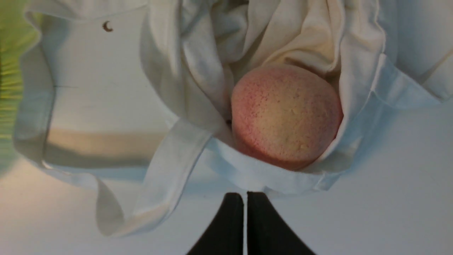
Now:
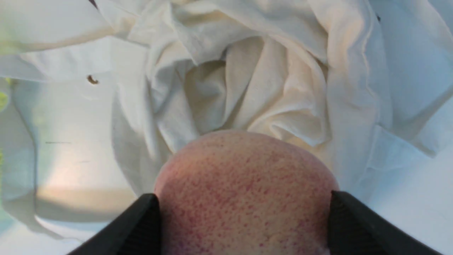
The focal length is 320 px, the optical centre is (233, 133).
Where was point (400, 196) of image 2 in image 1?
[388, 149]
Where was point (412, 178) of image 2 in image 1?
[399, 132]
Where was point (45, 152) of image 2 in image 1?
[59, 97]
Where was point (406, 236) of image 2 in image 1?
on the gripper
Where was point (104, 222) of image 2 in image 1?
[110, 164]
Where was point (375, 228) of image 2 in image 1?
on the gripper
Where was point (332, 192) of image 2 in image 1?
on the gripper
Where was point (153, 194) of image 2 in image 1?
on the gripper
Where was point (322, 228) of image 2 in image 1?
moved
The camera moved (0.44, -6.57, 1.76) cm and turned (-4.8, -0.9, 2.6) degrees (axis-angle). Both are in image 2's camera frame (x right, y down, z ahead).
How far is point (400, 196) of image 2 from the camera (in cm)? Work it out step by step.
Same point in image 1: (388, 149)
Lens distortion: small
With the camera's turn undone = (388, 149) rotated by (4.8, 0.9, -2.6) degrees = (394, 115)
Parallax in y = 115 − 196 = -81 px
Pixels from centre = 115 − 133 = -18 px
Depth = (focal length × move down − pixels from centre × move ahead) / parallax = (320 × (-6.57) − (-18) × 1.76) / (-81) = (-2102.4 − (-31.68)) / (-81) = -2070.72 / (-81) = 25.6 cm
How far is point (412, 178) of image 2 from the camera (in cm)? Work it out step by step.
Same point in image 1: (399, 132)
Lens distortion: small
With the camera's turn undone = (399, 132) rotated by (4.8, 0.9, -2.6) degrees = (405, 97)
Parallax in y = 97 − 178 = -81 px
Pixels from centre = 97 − 133 = -36 px
Depth = (focal length × move down − pixels from centre × move ahead) / parallax = (320 × (-6.57) − (-36) × 1.76) / (-81) = (-2102.4 − (-63.36)) / (-81) = -2039.04 / (-81) = 25.2 cm
